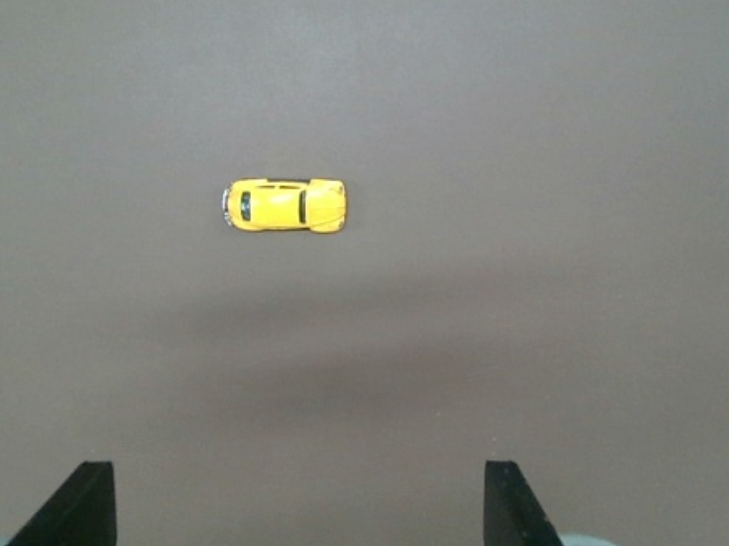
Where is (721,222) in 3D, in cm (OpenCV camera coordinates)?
(33.7, -4.9, 59.8)

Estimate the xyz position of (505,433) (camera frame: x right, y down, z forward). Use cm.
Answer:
(13.8, 15.7, 63.0)

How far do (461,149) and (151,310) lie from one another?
12.87 inches

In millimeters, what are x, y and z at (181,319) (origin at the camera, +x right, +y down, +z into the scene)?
(-173, 43, 591)

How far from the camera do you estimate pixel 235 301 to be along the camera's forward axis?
591 millimetres

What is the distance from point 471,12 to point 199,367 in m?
0.414

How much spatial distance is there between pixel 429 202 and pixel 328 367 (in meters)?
0.184

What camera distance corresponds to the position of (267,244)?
1.908 ft

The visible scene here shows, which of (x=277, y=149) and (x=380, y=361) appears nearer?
(x=277, y=149)

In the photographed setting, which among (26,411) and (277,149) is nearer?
(277,149)

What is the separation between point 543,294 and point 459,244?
95 mm

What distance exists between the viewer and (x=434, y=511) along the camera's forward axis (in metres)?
0.643

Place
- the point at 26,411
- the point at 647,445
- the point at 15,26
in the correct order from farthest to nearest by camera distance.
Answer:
the point at 647,445, the point at 26,411, the point at 15,26

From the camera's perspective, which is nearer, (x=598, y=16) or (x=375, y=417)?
(x=598, y=16)

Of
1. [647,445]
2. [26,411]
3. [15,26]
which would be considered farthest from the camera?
[647,445]

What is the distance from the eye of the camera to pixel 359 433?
62.3 centimetres

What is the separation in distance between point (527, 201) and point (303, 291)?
0.226 meters

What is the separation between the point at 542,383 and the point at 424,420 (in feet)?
0.394

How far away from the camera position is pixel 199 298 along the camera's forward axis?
58.8 cm

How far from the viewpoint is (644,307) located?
0.611m

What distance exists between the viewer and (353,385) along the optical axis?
613mm

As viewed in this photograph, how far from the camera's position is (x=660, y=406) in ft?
2.076

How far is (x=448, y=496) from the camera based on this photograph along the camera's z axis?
25.24 inches
